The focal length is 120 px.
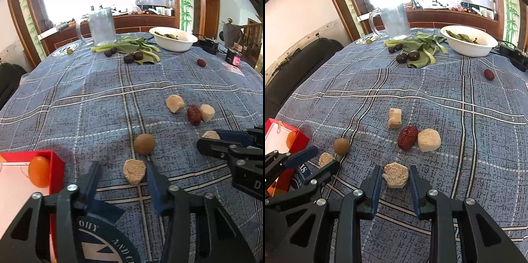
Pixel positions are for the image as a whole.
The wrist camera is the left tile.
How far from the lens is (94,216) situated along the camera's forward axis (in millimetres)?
97

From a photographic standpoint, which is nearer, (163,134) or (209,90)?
(163,134)

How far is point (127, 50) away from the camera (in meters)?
0.293

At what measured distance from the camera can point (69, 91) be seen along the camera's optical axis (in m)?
0.208

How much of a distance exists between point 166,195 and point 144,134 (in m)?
0.071

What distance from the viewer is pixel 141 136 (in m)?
0.129

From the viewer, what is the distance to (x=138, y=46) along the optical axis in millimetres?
282

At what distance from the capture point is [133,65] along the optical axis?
0.786 ft

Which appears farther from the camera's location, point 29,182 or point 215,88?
point 215,88

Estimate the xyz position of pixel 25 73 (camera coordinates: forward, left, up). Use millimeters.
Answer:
(774, 1010, 581)

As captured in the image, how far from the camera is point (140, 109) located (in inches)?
6.75

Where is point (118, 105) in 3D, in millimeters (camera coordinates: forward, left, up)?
(177, 18, 37)

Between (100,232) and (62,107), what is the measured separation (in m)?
0.192

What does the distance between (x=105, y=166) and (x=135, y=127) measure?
6.0 centimetres

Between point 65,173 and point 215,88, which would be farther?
point 215,88

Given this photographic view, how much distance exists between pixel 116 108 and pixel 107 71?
0.113 m

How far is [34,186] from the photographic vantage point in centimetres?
10.7
